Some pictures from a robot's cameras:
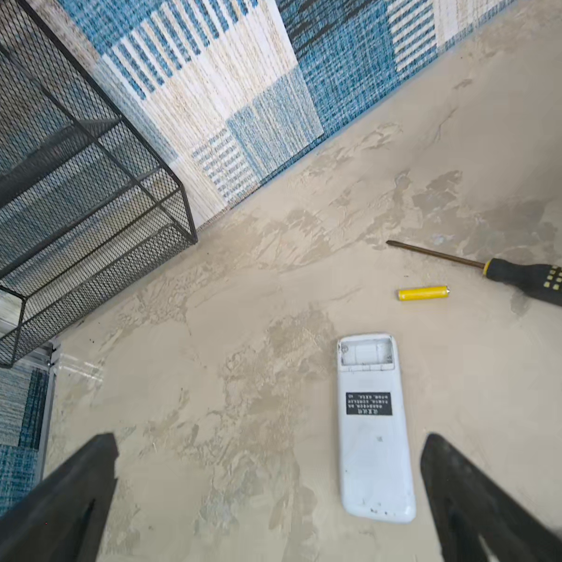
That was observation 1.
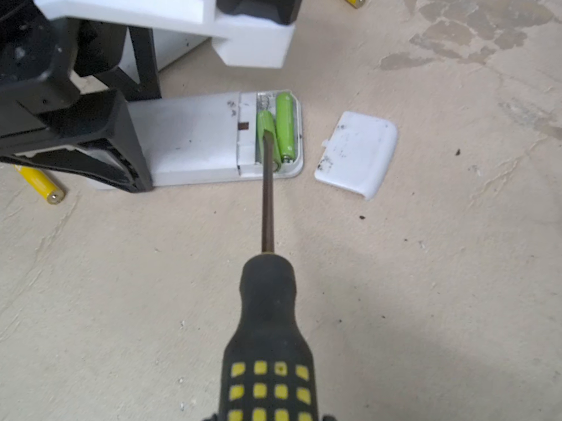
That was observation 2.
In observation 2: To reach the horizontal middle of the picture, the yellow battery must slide right.
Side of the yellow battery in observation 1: right.
